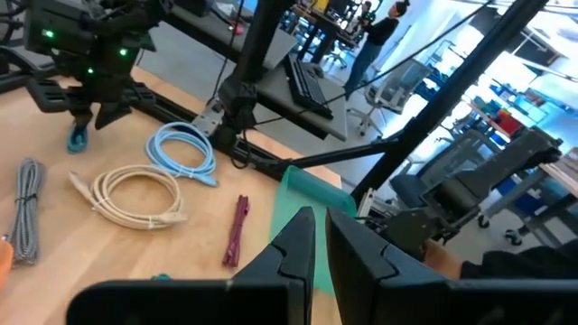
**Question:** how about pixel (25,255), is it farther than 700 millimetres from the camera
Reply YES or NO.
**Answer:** NO

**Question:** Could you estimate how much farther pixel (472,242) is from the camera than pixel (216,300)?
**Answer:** 3335 millimetres

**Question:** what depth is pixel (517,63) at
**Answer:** 4184 millimetres

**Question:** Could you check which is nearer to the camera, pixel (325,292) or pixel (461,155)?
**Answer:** Pixel (325,292)

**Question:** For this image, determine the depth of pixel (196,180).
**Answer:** 585 millimetres

